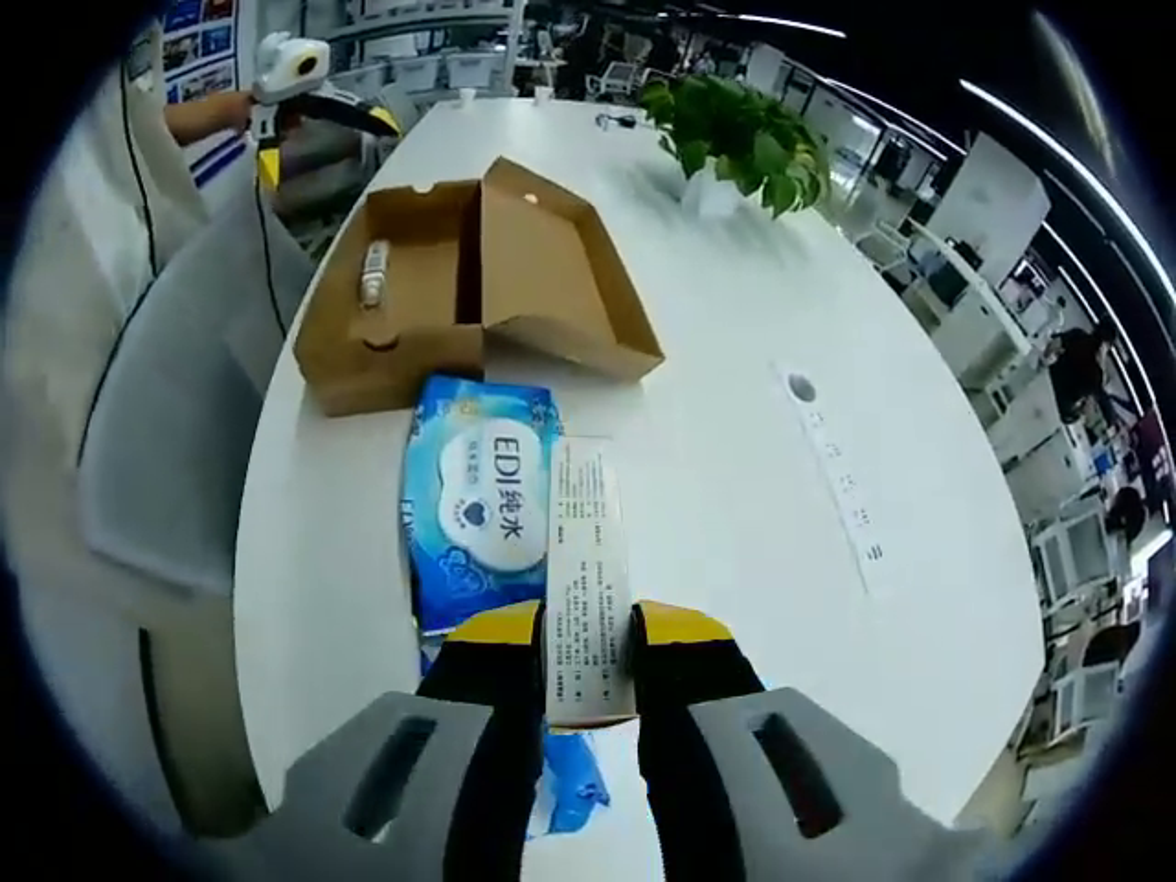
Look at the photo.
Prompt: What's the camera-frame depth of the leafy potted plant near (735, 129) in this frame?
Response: 44.6 centimetres.

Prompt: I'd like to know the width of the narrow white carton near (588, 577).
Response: 2.7 centimetres.

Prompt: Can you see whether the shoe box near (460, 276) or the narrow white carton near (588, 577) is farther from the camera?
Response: The shoe box.

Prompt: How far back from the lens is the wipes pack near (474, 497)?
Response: 24.0 centimetres.

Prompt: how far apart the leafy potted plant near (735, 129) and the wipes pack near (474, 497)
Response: 64.7 centimetres.

